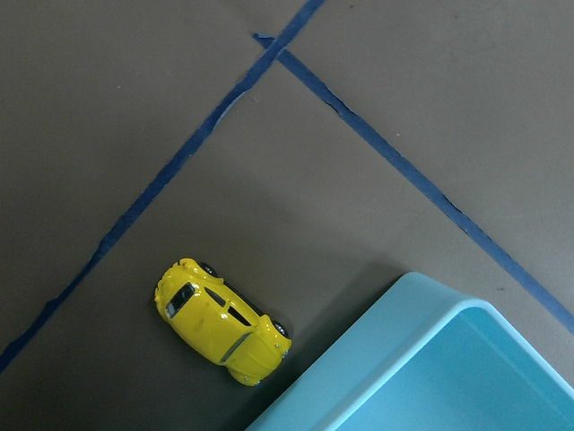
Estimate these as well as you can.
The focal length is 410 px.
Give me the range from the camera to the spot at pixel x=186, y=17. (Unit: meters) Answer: 0.295
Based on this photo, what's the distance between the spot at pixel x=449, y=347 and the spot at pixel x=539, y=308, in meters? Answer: 0.076
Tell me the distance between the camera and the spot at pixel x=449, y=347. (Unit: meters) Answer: 0.319
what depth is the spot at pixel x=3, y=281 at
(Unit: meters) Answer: 0.314
